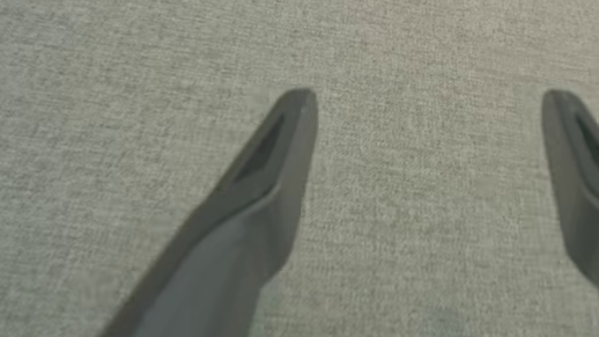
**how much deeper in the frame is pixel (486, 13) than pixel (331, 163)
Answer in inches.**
Around 1.6 inches deeper.

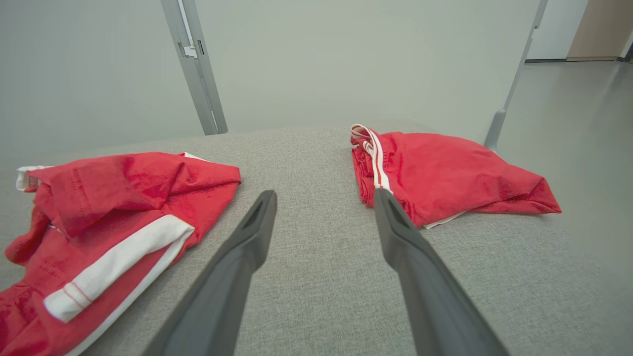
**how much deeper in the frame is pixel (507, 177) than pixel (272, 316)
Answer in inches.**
Around 3.2 inches deeper.

